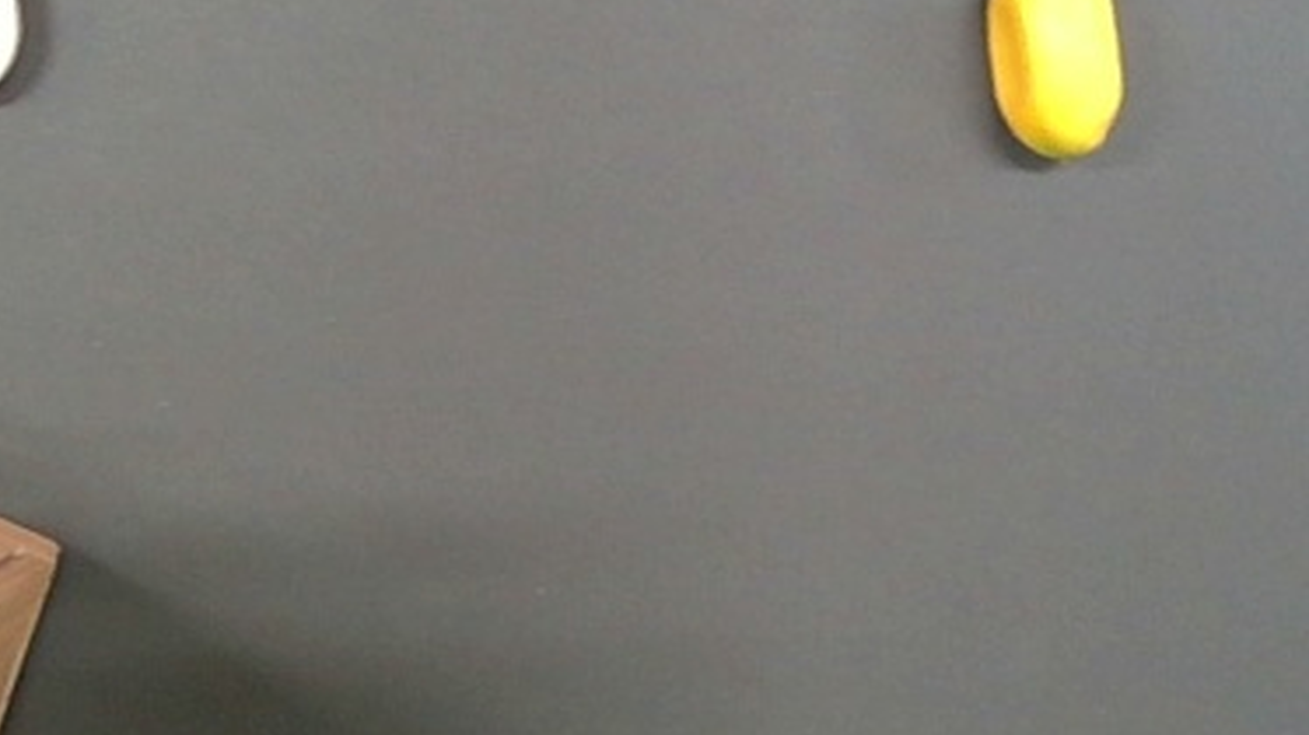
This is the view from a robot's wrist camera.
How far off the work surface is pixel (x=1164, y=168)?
approximately 0.0 inches
